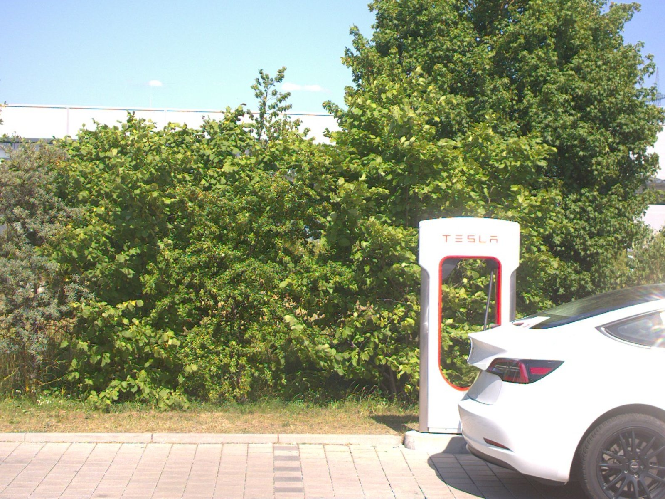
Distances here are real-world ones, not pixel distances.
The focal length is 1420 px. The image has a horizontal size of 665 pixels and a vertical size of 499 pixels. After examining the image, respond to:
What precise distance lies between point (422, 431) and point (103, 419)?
2849 mm

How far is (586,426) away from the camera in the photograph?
28.8ft

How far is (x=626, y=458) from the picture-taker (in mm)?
8784

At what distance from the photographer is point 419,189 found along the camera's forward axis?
43.7ft

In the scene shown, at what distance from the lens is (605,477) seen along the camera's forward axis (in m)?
8.80

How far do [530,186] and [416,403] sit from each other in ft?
7.78

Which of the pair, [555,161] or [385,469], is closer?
[385,469]

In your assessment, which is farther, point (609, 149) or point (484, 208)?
point (609, 149)

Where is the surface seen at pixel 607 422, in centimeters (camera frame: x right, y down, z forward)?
(168, 105, 876)

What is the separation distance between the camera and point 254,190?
13472mm

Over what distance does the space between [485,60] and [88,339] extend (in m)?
5.56

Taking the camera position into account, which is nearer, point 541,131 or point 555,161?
point 555,161

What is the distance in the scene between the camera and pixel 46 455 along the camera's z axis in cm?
1079

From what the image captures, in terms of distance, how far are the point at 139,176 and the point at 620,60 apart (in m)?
6.20

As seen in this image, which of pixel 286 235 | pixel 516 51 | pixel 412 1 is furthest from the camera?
pixel 412 1

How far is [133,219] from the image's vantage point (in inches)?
522

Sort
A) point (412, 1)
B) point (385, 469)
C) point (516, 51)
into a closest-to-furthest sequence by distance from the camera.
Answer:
point (385, 469) < point (516, 51) < point (412, 1)

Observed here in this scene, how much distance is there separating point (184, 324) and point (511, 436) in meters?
5.45

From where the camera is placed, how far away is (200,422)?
40.8 ft

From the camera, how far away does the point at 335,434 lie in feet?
38.9

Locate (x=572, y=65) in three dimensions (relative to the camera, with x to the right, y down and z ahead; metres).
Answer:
(2.75, -2.09, 16.31)

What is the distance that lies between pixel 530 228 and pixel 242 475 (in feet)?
14.8

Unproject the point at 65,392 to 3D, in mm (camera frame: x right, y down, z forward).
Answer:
(-2614, 1390, 13887)
